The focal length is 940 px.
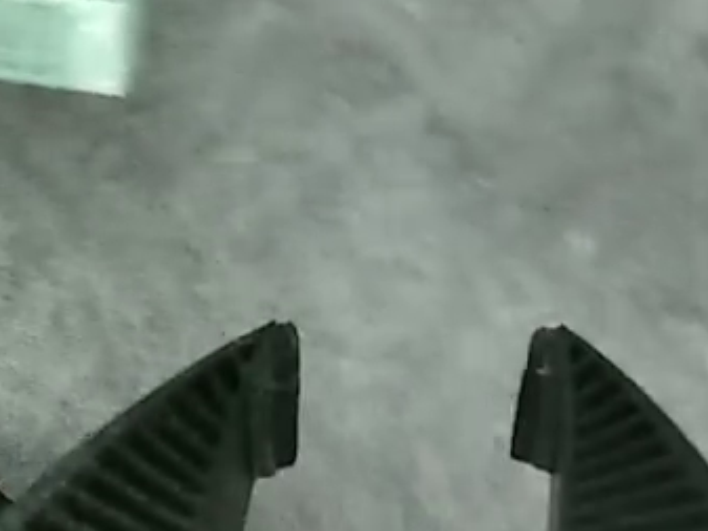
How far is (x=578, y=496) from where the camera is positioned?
9.9cm

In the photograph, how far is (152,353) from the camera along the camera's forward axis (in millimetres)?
193

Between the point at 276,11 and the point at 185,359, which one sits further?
the point at 185,359

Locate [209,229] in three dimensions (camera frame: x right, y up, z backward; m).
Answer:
(-0.027, 0.007, -0.179)

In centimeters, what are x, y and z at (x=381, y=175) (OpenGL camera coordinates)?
(0.5, 1.7, -17.3)

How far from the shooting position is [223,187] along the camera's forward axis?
175 millimetres

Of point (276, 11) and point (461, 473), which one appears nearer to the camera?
point (276, 11)

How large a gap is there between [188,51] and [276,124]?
0.020m

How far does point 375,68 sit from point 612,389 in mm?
73

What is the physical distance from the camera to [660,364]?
0.193m

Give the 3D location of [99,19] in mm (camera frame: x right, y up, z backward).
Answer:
(-39, 38, -144)

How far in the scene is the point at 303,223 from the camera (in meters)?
0.178

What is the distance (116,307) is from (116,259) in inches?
0.43

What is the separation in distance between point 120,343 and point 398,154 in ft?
0.224

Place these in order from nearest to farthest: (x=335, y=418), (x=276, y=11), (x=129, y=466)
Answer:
(x=129, y=466), (x=276, y=11), (x=335, y=418)

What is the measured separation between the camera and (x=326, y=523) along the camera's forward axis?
0.704 feet

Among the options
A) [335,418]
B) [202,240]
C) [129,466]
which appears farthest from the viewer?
[335,418]

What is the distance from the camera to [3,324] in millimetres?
190

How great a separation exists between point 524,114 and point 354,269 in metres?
0.044

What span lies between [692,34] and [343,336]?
8.6cm

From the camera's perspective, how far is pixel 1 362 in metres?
0.195

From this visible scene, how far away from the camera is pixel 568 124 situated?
16.7cm

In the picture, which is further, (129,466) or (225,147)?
(225,147)
